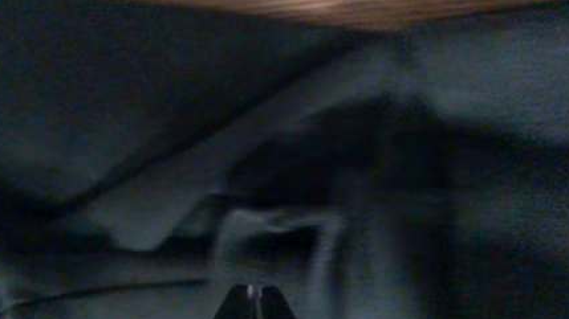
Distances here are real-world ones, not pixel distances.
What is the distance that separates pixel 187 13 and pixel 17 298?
0.373ft

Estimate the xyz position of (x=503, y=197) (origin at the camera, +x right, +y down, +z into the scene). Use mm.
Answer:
(52, 9, 107)

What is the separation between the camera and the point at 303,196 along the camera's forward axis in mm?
125

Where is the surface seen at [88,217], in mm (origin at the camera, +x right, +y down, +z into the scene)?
(-69, 21, 147)

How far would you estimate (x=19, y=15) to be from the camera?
0.499 ft

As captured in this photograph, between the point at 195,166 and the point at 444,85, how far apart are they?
0.074 m

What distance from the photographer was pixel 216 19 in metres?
0.130

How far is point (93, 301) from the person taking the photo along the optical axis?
0.140 m

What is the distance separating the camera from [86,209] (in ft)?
0.484

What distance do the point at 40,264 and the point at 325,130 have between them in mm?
109

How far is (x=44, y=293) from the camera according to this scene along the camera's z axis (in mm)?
142

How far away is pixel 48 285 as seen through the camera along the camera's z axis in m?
0.142

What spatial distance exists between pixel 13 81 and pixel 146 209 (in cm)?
7.7

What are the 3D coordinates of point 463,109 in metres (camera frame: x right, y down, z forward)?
(0.044, -0.012, 0.108)

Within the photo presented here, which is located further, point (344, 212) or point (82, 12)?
point (82, 12)

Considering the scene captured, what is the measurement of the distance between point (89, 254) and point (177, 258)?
0.108ft

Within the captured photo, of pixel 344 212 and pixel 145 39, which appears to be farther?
pixel 145 39

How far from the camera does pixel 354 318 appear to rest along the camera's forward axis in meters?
0.120

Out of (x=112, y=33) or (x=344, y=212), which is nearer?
(x=344, y=212)

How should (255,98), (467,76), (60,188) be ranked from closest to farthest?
1. (467,76)
2. (255,98)
3. (60,188)

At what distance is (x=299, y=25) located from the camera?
4.80 inches

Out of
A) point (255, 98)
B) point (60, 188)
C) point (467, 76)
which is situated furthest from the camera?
point (60, 188)

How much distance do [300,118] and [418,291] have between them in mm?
54
